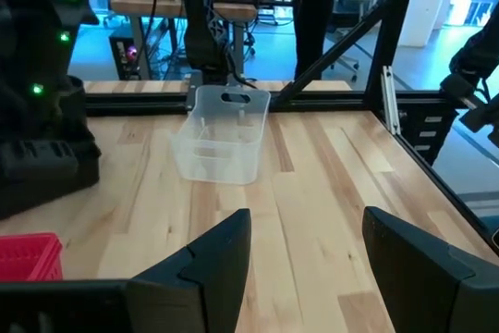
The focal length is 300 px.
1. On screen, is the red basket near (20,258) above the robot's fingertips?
no
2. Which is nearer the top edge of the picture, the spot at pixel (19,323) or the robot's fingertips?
the robot's fingertips
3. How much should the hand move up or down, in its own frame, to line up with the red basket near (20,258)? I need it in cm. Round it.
13 cm down
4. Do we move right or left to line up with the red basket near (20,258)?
left
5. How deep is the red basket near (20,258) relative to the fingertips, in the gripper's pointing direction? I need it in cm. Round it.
15 cm
